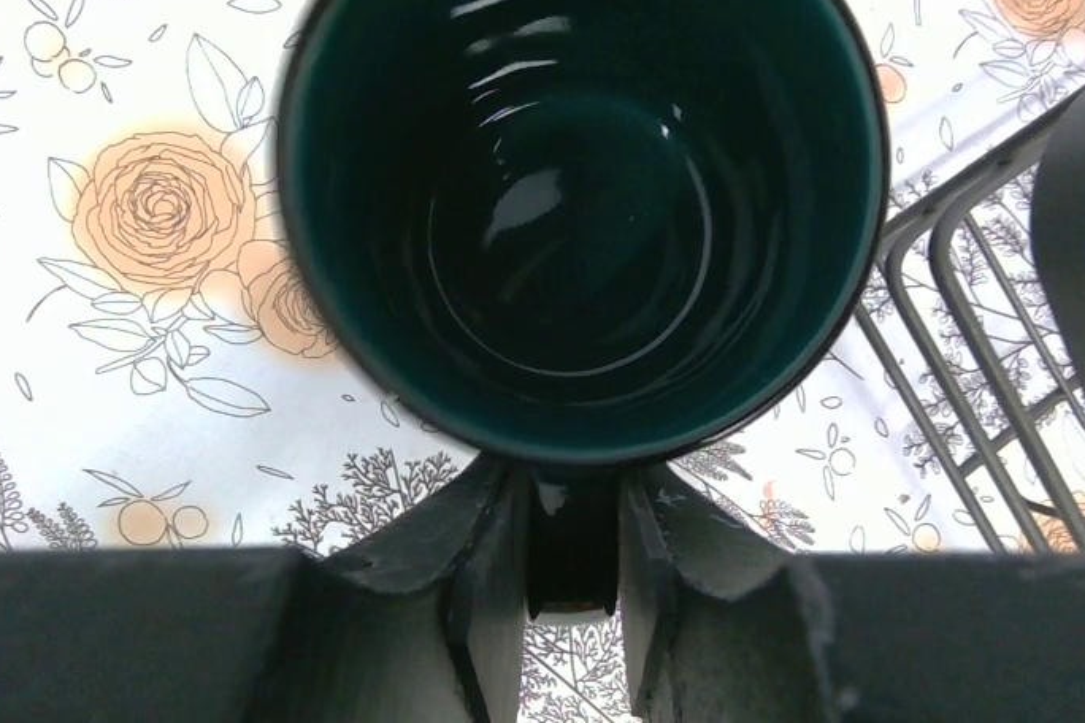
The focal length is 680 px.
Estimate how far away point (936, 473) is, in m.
0.206
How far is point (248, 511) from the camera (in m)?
0.172
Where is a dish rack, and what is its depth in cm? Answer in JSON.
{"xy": [1084, 140], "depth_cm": 8.4}
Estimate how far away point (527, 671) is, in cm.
18.3
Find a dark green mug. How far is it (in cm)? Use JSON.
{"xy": [584, 132], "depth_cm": 13.5}
